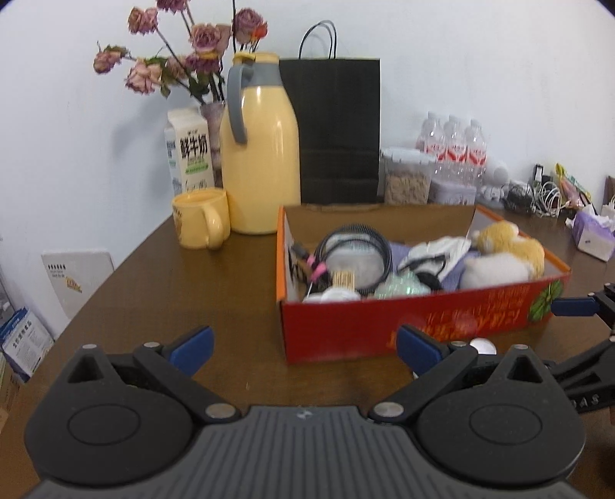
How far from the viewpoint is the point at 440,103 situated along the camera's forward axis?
1.978 ft

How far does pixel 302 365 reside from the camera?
0.783ft

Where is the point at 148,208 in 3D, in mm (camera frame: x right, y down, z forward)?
(-455, -139, 739)

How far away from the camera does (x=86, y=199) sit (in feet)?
2.350

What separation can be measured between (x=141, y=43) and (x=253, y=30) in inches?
17.24

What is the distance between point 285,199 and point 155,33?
0.611 m

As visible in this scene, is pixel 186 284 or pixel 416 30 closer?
pixel 186 284

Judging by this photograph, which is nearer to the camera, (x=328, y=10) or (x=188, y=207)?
(x=188, y=207)

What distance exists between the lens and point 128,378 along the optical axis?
78 millimetres

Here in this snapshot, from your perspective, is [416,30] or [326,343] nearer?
[326,343]

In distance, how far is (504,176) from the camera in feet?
2.025

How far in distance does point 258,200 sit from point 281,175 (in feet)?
0.188

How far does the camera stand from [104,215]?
744 mm

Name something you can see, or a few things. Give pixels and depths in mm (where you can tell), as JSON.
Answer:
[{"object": "red cardboard box", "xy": [454, 326], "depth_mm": 231}, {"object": "tissue pack", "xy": [592, 234]}, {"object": "milk carton", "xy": [188, 150], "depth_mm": 498}, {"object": "food jar", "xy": [408, 177], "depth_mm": 569}, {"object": "plush toy", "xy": [504, 253], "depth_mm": 257}, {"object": "yellow thermos jug", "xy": [261, 154], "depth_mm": 433}]

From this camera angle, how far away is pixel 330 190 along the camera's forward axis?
0.604 meters

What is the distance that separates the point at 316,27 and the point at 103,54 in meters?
0.484

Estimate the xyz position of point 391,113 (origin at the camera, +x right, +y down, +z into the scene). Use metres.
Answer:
(0.213, -0.353, 0.626)

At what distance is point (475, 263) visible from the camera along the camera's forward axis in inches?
10.13
